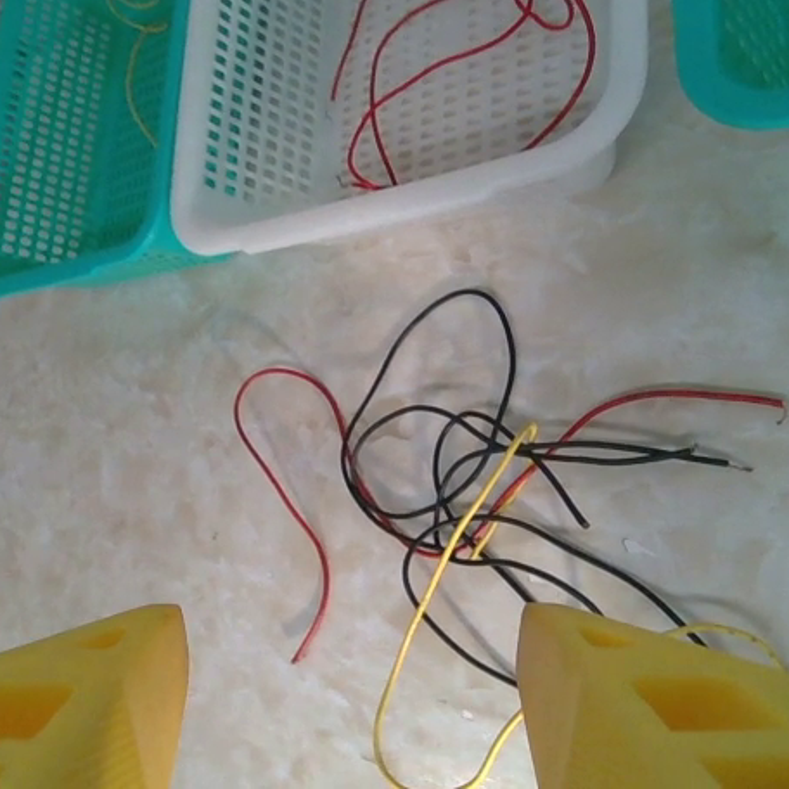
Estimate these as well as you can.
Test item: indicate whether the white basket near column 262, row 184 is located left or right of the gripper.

I'm going with left.

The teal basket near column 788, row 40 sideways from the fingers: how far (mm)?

It's 202 millimeters right.

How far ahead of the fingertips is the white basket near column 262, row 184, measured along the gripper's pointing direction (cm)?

Roughly 37.9 centimeters ahead of the tips.

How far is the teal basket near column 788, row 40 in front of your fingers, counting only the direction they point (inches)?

Approx. 10.8 inches.

